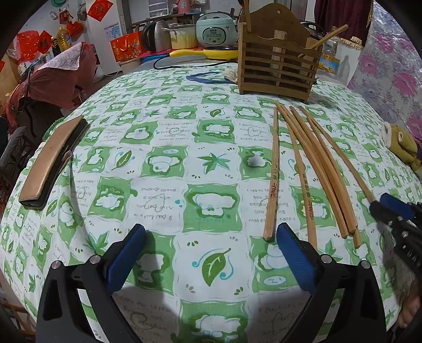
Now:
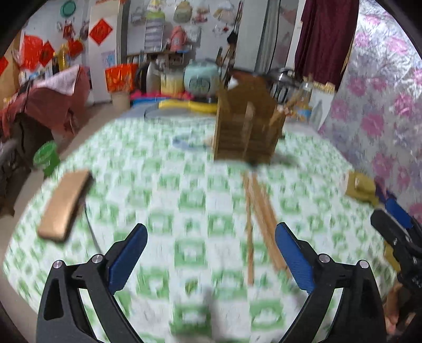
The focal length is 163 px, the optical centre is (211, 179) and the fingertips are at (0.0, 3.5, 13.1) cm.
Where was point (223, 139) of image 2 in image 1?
[250, 67]
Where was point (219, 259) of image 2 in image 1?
[261, 214]
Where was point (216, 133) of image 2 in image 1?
[240, 60]
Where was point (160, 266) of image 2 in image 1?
[160, 233]
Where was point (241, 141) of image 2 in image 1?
[272, 71]
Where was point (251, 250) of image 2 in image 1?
[308, 200]
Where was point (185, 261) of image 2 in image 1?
[203, 220]
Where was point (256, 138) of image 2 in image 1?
[290, 68]
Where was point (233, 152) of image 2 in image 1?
[263, 84]
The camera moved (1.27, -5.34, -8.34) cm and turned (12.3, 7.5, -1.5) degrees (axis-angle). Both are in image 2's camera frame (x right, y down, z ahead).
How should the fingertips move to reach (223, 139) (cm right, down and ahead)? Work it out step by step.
Same point in image 1: (250, 67)
Lens distortion: too large to triangulate
Depth by eye ≈ 34.3 cm
Right of the camera ≈ 2.6 cm
Down from the camera ≈ -8.7 cm
Offset = (right, down, depth) − fingertips = (2.6, -8.7, 34.3) − (0.0, 3.5, 13.1) = (2.6, -12.2, 21.2) cm
Would closing now pinch that exact spot? no
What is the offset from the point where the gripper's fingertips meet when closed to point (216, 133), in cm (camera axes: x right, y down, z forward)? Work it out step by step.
Same point in image 1: (240, 60)
Lens distortion: too large to triangulate
Depth by eye ≈ 34.5 cm
Right of the camera ≈ 1.0 cm
Down from the camera ≈ -10.0 cm
Offset = (right, down, depth) − fingertips = (1.0, -10.0, 34.5) − (0.0, 3.5, 13.1) = (1.0, -13.5, 21.4) cm
Would closing now pinch that exact spot? no
